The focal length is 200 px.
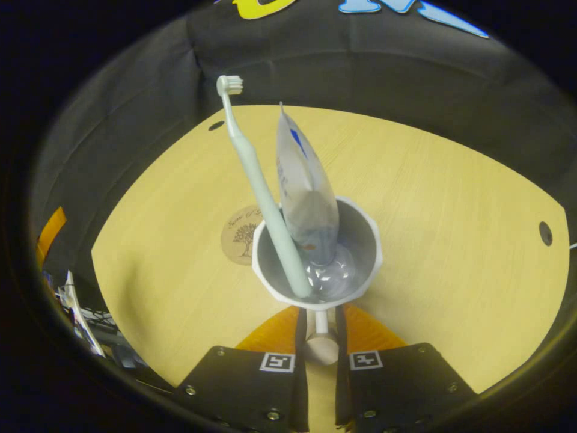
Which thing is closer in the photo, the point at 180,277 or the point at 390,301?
the point at 390,301

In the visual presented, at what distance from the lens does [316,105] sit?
0.541 metres

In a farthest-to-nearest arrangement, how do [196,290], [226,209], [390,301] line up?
[226,209] > [196,290] > [390,301]

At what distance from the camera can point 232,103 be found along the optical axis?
66.5 centimetres

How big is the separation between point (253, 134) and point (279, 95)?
1.069 feet

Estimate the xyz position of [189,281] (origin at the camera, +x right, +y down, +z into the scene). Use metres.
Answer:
(-0.148, 0.103, 0.241)

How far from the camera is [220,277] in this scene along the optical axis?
23.2 centimetres

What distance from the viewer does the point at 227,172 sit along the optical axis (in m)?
0.364

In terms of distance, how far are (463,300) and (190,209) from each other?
0.443 meters

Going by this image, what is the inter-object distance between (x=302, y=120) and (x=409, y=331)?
516mm

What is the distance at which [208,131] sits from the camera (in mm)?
550

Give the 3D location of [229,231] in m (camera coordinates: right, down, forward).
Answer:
(-0.086, 0.023, 0.271)

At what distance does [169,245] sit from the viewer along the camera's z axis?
0.293m

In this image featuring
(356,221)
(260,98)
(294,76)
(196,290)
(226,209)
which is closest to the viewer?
(356,221)

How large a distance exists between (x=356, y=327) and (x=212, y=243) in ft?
0.768

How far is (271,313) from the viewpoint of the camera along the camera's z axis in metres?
0.189

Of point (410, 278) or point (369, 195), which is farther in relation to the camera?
point (369, 195)

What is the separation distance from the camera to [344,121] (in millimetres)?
389

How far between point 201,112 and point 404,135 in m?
0.807

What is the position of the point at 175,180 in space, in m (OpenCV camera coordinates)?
(-0.284, -0.102, 0.415)

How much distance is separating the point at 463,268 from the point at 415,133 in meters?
0.332

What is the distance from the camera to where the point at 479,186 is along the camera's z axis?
0.199m
